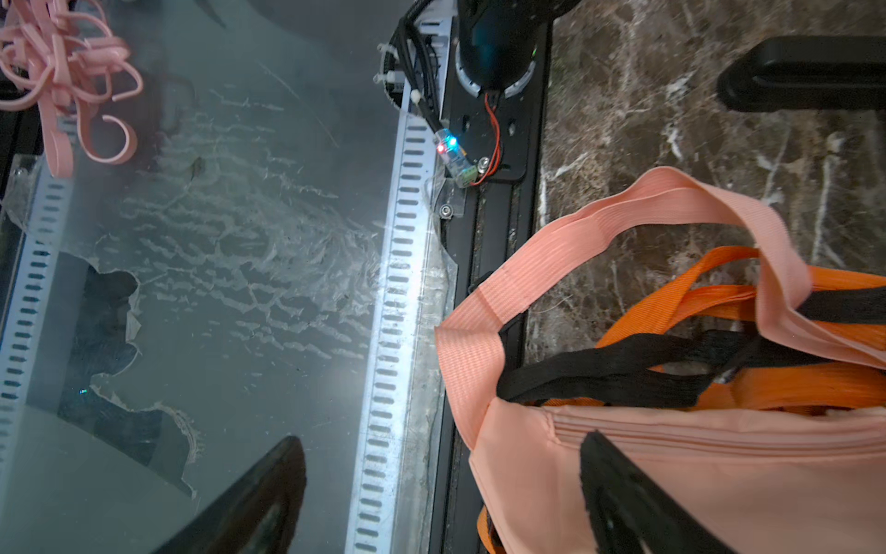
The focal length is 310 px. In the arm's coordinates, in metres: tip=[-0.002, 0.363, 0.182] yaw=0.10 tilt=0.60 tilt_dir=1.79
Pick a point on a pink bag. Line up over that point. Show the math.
Pink bag: at (695, 455)
Spot straight below the gripper: (454, 392)
Gap right in the picture: about 0.144 m
Gap up in the picture: about -0.038 m
Picture right, in the arm's axes = (cos(yaw), sin(yaw)) = (cos(0.10), sin(0.10)) = (0.995, 0.100)
Picture up, in the arm's axes = (-sin(yaw), cos(yaw)) = (-0.100, 0.995)
Move = gap right * picture right + gap up * picture up = 0.144 * (0.995, 0.100) + (-0.038) * (-0.100, 0.995) = (0.147, -0.023) m
Goal = tip + move = (-0.002, 0.363) + (0.147, -0.023) = (0.145, 0.340) m
Length of the move = sqrt(0.147^2 + (-0.023)^2) = 0.149 m
Lined up to begin with (within 0.02 m)? 0.149 >= 0.02, so no
